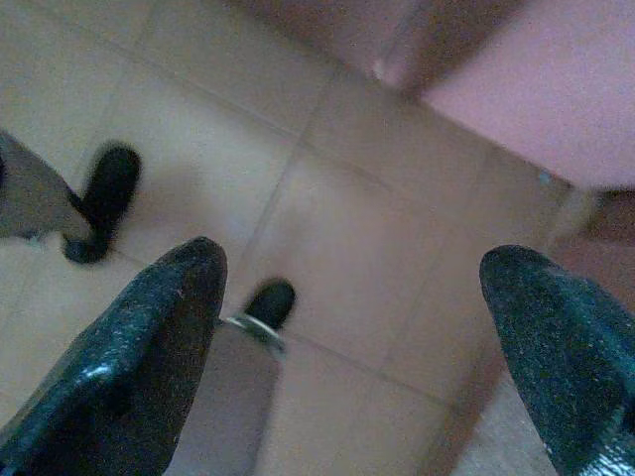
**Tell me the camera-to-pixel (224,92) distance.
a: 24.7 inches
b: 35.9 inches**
a

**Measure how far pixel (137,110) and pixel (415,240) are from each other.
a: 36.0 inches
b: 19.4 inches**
b

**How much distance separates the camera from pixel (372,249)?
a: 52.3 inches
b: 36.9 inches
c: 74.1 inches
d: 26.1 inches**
d

